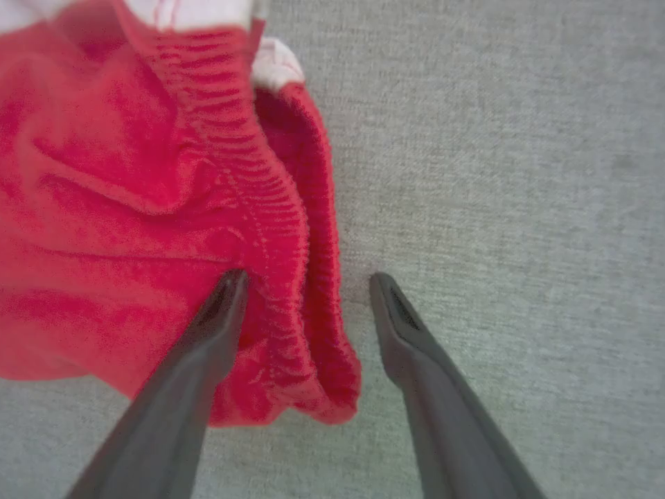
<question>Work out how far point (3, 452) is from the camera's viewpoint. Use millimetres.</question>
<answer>122 mm.</answer>
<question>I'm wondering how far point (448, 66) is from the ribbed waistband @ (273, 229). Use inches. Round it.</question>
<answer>3 in.</answer>
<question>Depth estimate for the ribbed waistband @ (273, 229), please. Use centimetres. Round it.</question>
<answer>10 cm.</answer>
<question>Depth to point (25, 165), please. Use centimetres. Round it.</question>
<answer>10 cm.</answer>
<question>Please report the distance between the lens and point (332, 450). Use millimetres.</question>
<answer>111 mm.</answer>
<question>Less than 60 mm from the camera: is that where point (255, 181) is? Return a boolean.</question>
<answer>False</answer>
